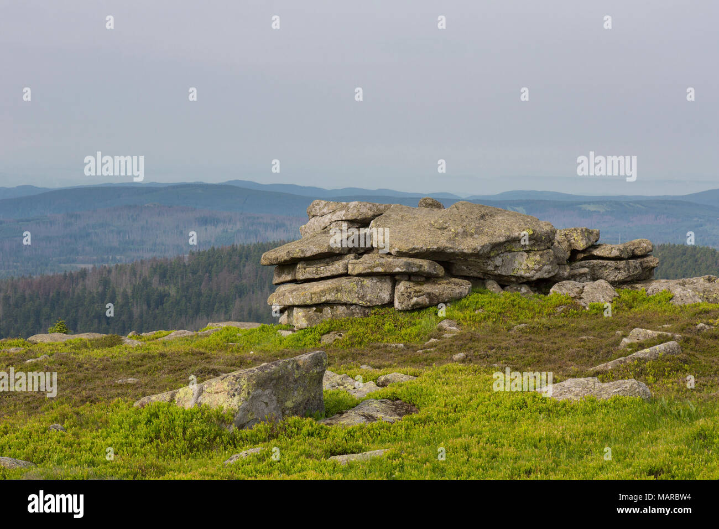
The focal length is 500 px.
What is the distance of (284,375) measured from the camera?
16.0m

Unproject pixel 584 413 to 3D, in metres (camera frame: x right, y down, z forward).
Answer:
(6.72, 4.43, 14.89)

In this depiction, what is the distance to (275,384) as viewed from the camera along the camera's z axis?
15812mm

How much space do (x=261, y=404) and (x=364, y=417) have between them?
3.24 m

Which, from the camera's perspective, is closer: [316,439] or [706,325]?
[316,439]

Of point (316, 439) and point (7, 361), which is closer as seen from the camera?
point (316, 439)

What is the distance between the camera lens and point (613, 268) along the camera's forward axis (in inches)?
1534

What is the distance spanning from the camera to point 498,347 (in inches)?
1038

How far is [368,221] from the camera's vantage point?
4019 centimetres

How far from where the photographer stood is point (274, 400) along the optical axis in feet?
51.4

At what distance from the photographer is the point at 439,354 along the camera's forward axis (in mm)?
26516

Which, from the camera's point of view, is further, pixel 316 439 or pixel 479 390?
pixel 479 390

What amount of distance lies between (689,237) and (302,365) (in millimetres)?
48042

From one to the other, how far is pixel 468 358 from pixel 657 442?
1323 centimetres

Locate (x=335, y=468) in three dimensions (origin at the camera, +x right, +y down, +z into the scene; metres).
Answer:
(-0.56, 4.77, 11.68)

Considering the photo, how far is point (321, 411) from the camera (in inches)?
659

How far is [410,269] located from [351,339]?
6564mm

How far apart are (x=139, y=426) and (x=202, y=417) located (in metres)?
2.06

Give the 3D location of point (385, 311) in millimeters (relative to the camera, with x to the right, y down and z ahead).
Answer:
(1762, 3201, 34188)

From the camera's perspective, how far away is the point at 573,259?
136ft

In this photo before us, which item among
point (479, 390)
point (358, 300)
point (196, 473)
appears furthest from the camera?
point (358, 300)

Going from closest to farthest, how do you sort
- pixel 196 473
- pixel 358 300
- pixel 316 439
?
pixel 196 473 < pixel 316 439 < pixel 358 300

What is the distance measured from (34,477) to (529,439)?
12.4 m
